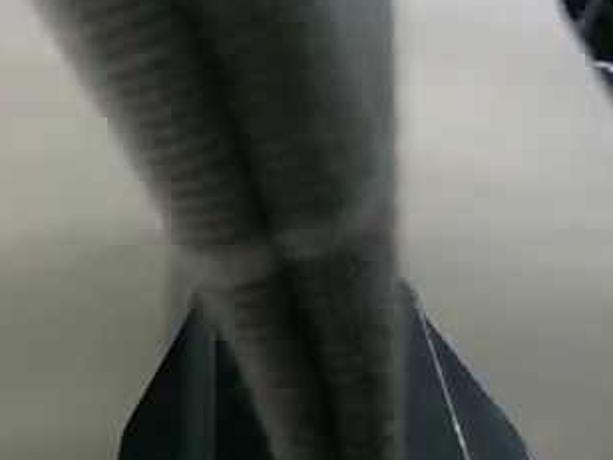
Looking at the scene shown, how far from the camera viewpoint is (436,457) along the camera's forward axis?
0.065 m

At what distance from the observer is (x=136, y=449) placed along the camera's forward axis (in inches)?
2.64

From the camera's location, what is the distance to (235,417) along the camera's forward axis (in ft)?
0.218

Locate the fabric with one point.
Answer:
(235, 74)

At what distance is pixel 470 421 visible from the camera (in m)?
0.069
